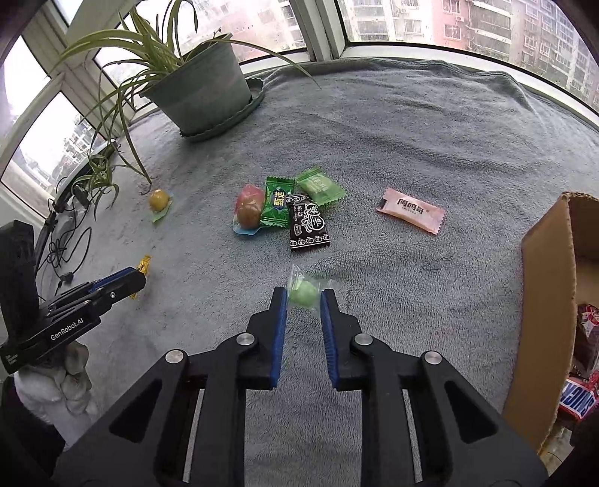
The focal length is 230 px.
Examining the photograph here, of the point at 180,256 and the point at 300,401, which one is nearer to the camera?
the point at 300,401

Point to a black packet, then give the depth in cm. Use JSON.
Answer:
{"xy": [309, 227], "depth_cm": 16.8}

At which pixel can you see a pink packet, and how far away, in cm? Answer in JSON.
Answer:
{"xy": [411, 211], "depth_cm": 15.2}

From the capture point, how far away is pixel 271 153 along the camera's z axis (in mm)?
229

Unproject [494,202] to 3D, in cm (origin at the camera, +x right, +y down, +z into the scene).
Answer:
(15.4, -2.7, 13.4)

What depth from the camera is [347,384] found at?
65mm

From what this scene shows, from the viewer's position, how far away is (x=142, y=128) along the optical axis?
0.47 metres

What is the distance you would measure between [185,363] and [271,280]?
0.10m

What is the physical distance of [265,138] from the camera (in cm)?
24.5

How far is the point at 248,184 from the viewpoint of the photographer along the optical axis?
218 mm

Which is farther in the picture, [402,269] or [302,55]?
[302,55]

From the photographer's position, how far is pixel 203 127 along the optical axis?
0.903 feet

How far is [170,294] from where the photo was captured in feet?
0.62

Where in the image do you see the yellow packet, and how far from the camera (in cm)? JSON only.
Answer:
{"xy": [144, 264], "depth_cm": 20.3}

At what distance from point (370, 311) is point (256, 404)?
10.1 cm

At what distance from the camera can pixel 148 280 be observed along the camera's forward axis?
207 mm

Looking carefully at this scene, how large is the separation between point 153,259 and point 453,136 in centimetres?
33.8

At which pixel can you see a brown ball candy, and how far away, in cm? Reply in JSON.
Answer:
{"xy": [249, 215], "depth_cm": 18.2}

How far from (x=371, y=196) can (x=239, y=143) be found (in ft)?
0.57

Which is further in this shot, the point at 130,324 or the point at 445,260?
the point at 130,324

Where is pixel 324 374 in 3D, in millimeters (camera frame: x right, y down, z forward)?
(14, 86, 125)

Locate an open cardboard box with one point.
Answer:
(543, 300)
